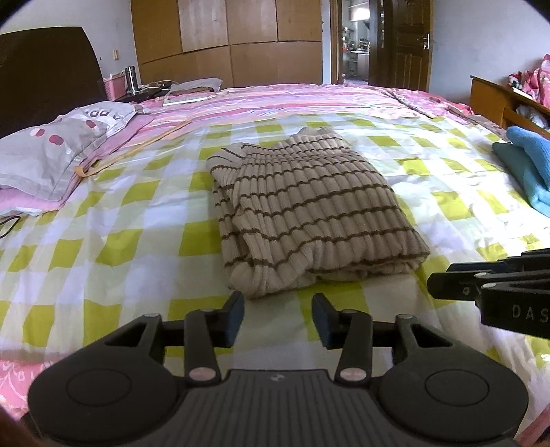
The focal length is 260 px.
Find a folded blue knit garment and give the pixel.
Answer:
(529,165)

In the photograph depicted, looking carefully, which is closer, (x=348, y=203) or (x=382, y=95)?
(x=348, y=203)

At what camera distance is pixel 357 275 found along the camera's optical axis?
8.50 inches

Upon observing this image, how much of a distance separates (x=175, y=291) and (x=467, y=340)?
266 millimetres

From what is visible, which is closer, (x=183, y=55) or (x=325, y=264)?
(x=325, y=264)

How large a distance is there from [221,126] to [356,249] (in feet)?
1.728

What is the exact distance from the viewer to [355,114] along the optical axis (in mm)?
641

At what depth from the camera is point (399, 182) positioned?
335 mm

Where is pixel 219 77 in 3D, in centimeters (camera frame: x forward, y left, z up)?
(192.5, 51.2, 143.7)

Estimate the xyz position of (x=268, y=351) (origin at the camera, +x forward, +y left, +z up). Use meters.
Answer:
(0.178, 0.007, -0.084)

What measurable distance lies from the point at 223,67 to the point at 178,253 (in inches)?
88.62

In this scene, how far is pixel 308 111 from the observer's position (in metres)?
0.673

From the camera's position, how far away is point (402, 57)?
2.131 metres

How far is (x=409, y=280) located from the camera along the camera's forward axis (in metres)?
0.215

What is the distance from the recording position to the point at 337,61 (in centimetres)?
234.4

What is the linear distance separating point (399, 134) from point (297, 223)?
0.444 m

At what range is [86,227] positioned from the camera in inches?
11.55

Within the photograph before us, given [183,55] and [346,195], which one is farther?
[183,55]
